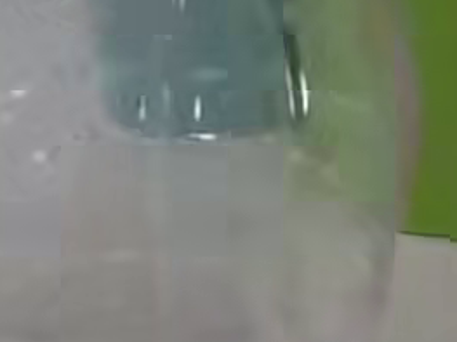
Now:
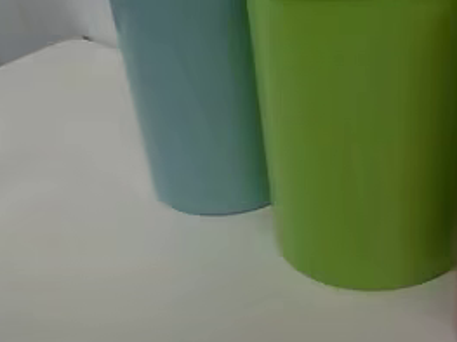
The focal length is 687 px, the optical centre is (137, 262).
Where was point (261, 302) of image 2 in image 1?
[298, 260]
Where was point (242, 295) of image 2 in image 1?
[263, 250]
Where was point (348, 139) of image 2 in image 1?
out of view
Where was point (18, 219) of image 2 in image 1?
out of view
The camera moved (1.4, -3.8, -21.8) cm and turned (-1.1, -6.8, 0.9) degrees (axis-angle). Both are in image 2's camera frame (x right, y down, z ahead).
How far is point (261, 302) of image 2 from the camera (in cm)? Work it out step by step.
Match in image 1: (298, 260)
Lens distortion: small
Corrected for the turn = (298, 260) rotated by (1.1, 6.8, -0.9) degrees = (387, 243)
Disparity in x = 387 - 261 = 126 px
Pixels from centre = 387 - 137 = 250 px
Depth = (focal length × move right - pixels from centre × move ahead) / disparity = (687 × 1.4 - 250 × (-21.8)) / 126 = (961.8 - (-5450)) / 126 = 6411.8 / 126 = 50.9 cm
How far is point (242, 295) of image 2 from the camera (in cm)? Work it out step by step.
Match in image 1: (263, 250)
Lens distortion: small
Corrected for the turn = (263, 250) rotated by (1.1, 6.8, -0.9) degrees = (349, 234)
Disparity in x = 349 - 242 = 107 px
Pixels from centre = 349 - 137 = 212 px
Depth = (focal length × move right - pixels from centre × move ahead) / disparity = (687 × 1.4 - 212 × (-21.8)) / 107 = (961.8 - (-4621.6)) / 107 = 5583.4 / 107 = 52.2 cm
